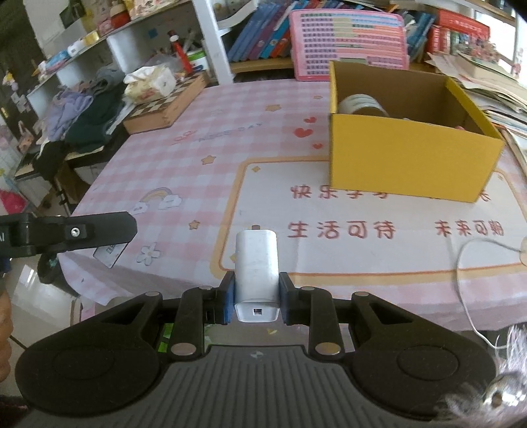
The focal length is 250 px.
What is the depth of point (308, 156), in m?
0.38
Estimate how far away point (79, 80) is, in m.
0.84
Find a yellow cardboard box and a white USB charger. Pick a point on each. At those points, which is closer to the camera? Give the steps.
Yellow cardboard box: pixel (407, 158), depth ≈ 24.9 cm
White USB charger: pixel (255, 266), depth ≈ 12.8 cm
Compare the depths: 12.8 < 24.9
Answer: white USB charger
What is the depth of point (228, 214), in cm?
33.8
